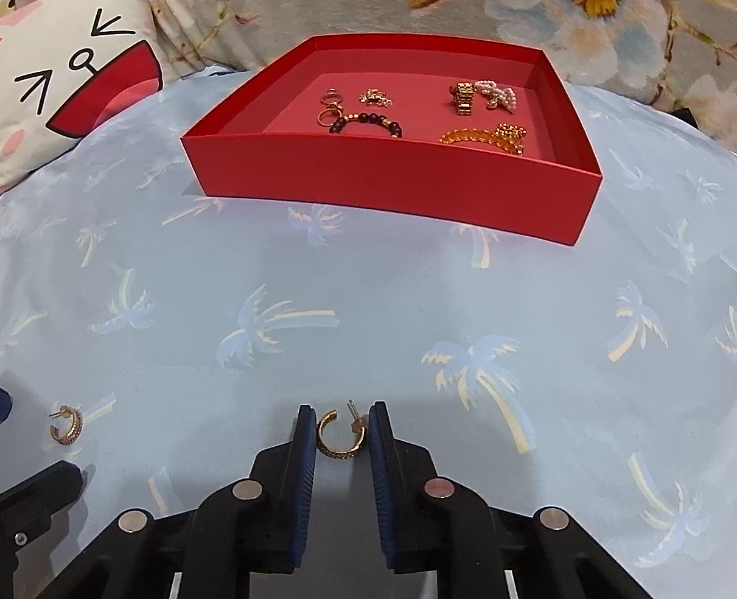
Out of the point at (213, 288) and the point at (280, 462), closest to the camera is the point at (280, 462).
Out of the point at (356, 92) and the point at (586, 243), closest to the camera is the point at (586, 243).
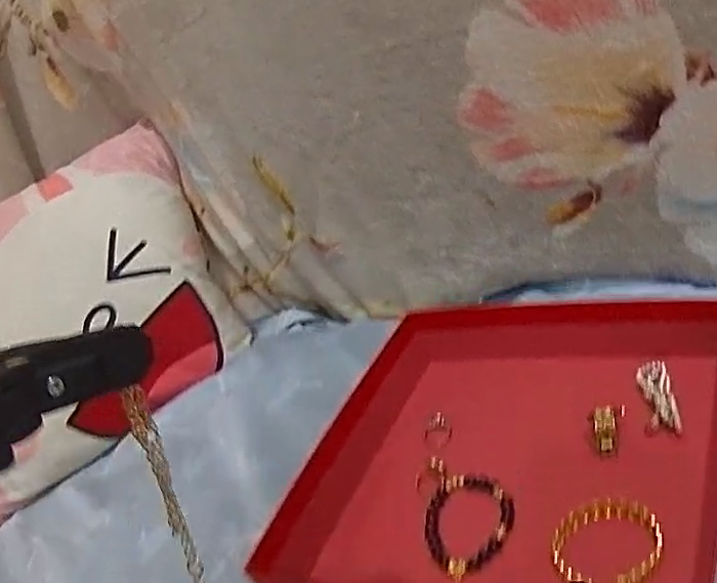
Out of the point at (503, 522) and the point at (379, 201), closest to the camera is the point at (503, 522).
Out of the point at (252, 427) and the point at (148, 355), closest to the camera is the point at (148, 355).
